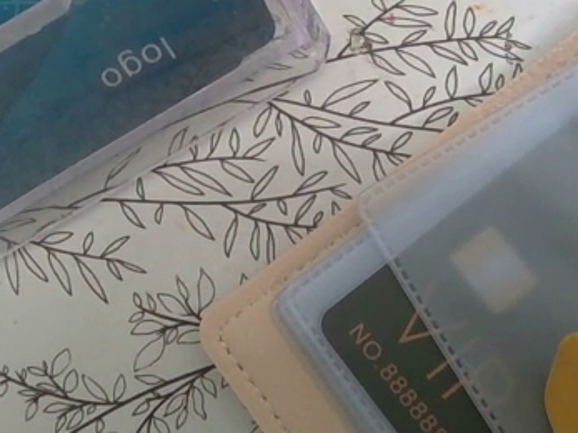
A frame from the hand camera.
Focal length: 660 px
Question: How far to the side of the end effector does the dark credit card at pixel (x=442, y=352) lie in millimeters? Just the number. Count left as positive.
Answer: -32

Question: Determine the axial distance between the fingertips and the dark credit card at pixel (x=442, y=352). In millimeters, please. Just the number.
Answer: 7

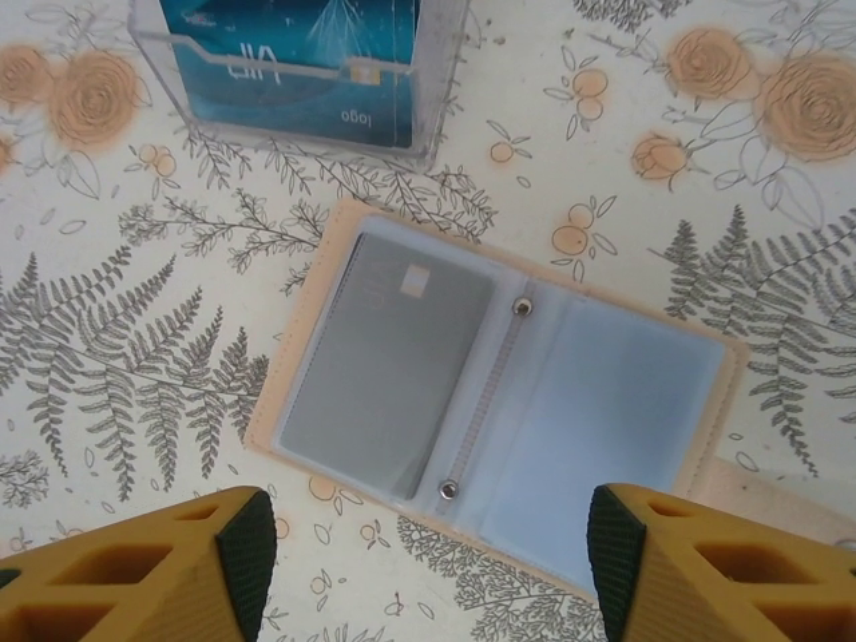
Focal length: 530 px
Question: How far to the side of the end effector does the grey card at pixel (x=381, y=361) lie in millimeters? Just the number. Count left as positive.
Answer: 18

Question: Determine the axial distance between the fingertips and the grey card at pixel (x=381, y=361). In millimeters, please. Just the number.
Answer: 97

